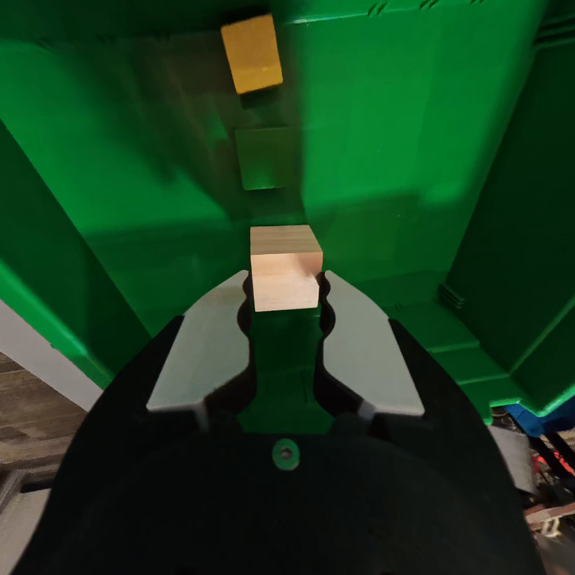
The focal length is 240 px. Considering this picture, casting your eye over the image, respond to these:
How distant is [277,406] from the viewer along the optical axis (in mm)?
168

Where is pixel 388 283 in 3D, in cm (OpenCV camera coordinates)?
(8.5, -0.4, 20.2)

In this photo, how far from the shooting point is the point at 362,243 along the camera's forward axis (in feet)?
0.578

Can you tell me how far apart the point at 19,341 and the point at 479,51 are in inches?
14.41

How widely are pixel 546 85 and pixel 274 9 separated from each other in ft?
0.444

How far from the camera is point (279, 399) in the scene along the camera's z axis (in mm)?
171

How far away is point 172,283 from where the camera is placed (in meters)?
0.180

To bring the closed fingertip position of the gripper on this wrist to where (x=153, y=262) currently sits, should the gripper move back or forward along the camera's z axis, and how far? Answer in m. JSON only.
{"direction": "forward", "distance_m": 0.022}

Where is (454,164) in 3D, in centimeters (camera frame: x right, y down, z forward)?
(10.3, -7.6, 14.9)

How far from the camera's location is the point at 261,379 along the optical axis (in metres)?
0.182

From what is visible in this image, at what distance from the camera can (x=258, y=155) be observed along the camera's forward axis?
111mm

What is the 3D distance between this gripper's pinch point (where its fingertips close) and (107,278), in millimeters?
127

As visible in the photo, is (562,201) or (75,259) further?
(75,259)

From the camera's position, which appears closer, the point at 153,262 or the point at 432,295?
the point at 153,262

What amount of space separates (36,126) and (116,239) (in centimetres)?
6.2

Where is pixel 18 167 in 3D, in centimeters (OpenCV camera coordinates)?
(-13.2, -5.9, 11.8)

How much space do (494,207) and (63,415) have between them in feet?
7.387

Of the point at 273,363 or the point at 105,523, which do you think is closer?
the point at 105,523

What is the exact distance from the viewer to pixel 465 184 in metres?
0.157

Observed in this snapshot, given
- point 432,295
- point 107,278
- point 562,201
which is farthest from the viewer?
point 432,295

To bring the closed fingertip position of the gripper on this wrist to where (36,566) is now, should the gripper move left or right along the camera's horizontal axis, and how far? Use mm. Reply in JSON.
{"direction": "left", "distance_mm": 41}

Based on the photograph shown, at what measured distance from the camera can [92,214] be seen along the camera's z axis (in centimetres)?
14.4

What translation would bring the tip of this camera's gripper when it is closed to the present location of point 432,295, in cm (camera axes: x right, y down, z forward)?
(13.1, 1.4, 7.1)

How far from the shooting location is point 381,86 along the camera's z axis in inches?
4.79

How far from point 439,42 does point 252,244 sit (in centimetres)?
13.0

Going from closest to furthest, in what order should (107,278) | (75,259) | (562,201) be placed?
1. (562,201)
2. (75,259)
3. (107,278)

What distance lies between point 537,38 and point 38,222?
0.265 metres
